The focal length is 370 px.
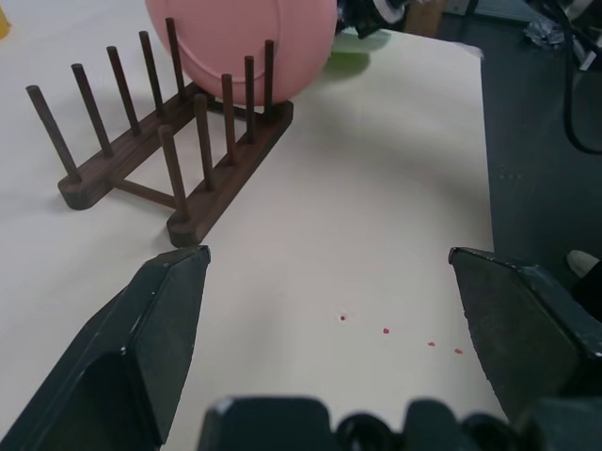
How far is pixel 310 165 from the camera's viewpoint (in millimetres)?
339

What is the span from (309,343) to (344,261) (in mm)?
69

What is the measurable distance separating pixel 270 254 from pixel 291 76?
161mm

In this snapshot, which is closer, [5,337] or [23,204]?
[5,337]

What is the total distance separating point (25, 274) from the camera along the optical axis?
236 millimetres

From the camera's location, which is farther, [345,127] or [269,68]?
[345,127]

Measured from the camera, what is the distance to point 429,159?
1.187 ft

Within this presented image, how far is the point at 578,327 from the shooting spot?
0.06 m

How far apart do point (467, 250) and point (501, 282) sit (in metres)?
0.02

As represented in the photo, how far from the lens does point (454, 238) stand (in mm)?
294

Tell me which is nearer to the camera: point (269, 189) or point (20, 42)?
point (269, 189)

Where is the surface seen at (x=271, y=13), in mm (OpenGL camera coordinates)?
(-24, 170, -292)

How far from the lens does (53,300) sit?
8.91 inches

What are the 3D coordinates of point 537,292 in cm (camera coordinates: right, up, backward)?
(4.6, -1.3, -7.2)

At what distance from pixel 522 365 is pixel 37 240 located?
0.960 feet

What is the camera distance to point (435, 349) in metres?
0.23

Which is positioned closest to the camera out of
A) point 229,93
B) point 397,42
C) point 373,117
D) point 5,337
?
point 5,337

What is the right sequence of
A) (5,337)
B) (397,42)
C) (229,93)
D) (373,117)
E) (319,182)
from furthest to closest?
(397,42) → (373,117) → (319,182) → (229,93) → (5,337)

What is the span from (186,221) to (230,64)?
0.531 feet

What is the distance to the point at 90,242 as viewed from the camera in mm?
258

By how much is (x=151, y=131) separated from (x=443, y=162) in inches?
10.82

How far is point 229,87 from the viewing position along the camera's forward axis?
0.26 m

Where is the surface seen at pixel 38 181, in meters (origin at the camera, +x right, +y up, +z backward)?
(-0.210, 0.037, -0.293)
